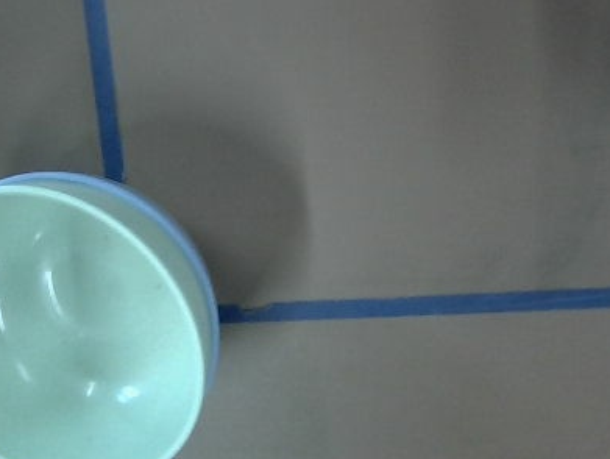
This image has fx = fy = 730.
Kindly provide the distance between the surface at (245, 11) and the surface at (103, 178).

approximately 9.9 cm

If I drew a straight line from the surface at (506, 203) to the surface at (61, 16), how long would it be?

approximately 21.5 cm

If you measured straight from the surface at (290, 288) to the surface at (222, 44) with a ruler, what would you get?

approximately 11.7 cm

